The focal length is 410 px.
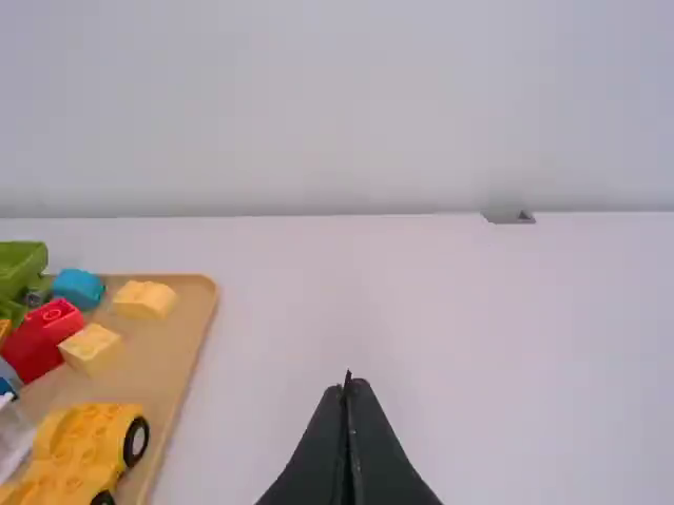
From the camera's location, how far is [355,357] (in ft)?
1.14

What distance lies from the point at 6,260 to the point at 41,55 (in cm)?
25.0

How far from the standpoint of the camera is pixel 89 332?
347 millimetres

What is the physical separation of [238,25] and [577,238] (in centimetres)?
48.2

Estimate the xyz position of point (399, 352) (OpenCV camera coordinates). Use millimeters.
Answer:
(54, 86, 352)

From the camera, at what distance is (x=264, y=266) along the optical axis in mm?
462

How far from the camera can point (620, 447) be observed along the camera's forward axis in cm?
27.6

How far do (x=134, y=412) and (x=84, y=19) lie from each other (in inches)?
17.23

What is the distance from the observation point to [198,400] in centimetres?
31.2

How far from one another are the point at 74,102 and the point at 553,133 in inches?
24.12

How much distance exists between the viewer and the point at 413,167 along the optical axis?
56.4cm

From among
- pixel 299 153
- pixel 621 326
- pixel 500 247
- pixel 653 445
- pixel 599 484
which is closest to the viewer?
pixel 599 484

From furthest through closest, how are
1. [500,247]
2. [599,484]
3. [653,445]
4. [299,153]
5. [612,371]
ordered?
1. [299,153]
2. [500,247]
3. [612,371]
4. [653,445]
5. [599,484]

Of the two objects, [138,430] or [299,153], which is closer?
[138,430]

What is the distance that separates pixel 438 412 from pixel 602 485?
0.11m

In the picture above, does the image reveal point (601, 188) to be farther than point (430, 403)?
Yes

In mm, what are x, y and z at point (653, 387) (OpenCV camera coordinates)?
(252, 108, 319)

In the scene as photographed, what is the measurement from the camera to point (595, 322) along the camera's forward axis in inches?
15.06

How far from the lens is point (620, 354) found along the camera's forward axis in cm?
34.8

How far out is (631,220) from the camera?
55.4cm

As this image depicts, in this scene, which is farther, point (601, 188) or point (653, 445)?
point (601, 188)

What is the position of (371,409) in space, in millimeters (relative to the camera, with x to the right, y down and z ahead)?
(6, 29, 76)

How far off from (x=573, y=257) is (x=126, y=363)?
48.0 centimetres
